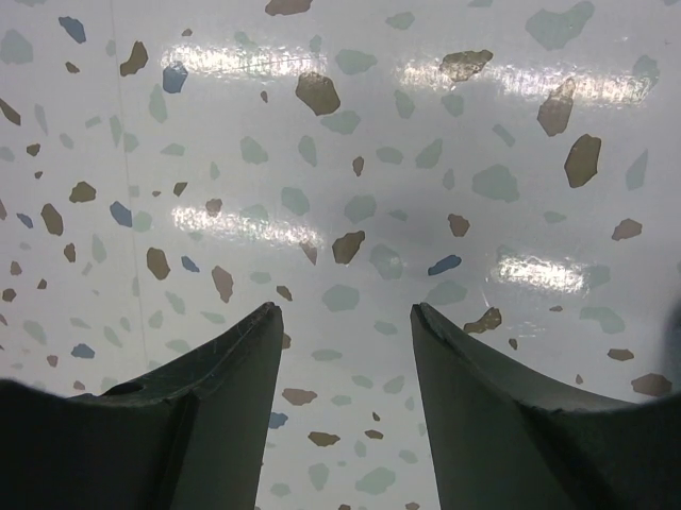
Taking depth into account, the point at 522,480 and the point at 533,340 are 14.7 cm apart.
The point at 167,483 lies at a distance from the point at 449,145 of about 15.6 cm.
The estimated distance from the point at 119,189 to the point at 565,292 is 22.8 cm.
